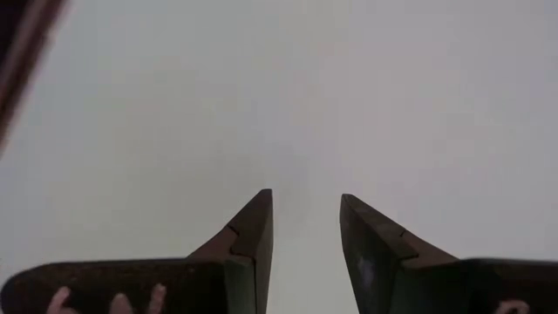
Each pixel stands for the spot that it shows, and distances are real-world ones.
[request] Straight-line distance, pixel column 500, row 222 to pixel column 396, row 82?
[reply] 140 millimetres
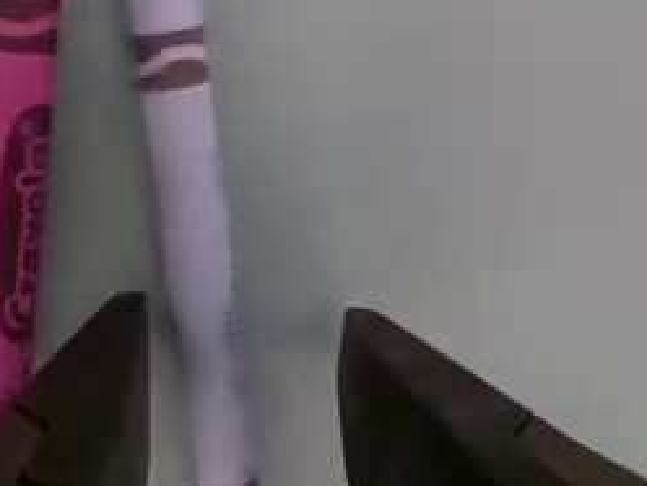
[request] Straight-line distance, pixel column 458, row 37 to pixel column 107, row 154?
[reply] 45 millimetres
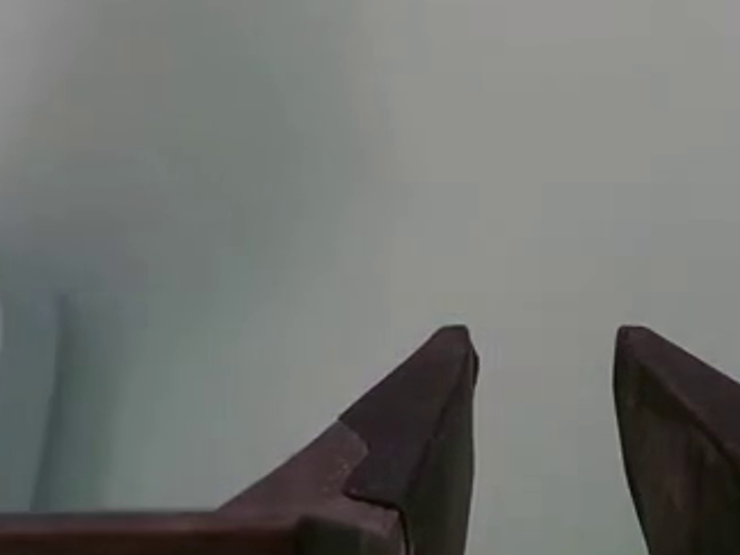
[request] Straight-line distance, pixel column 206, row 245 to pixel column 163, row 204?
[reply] 22 millimetres
